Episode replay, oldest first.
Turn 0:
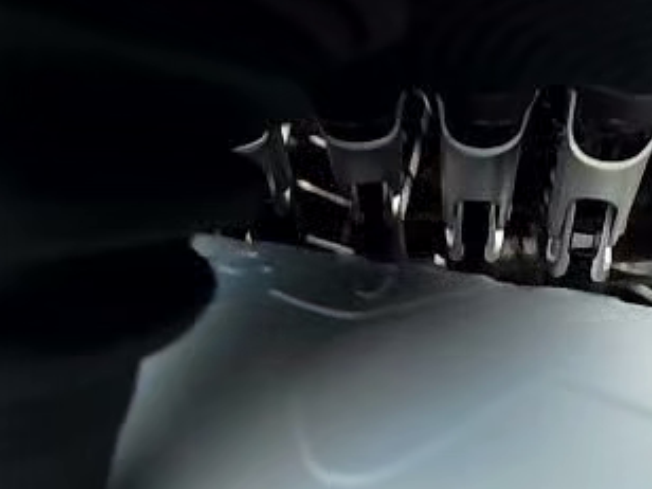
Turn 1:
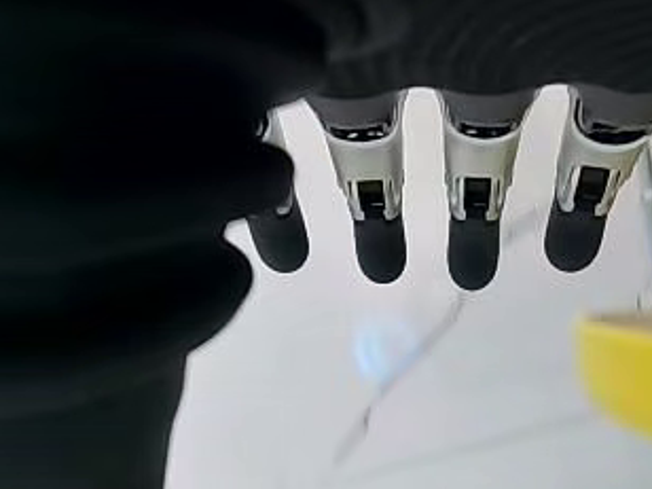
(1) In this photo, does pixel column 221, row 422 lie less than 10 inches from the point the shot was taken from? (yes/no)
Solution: No
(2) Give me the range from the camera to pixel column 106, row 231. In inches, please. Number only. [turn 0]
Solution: 2.4
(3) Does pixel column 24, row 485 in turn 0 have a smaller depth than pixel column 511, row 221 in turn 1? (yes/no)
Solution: Yes
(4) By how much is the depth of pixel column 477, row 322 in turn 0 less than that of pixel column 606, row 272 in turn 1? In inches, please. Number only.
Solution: 16.2
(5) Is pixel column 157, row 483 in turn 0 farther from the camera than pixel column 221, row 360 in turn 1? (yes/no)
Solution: No
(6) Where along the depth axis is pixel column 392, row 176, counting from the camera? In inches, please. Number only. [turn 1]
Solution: 6.5
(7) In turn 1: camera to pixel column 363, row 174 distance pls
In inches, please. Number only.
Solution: 6.3
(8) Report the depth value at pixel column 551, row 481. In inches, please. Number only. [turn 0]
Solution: 3.3
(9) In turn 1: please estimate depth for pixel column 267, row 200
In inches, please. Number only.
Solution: 2.7
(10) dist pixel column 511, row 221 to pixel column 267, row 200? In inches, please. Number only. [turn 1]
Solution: 19.3
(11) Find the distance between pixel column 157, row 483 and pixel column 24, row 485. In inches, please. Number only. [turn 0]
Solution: 1.1
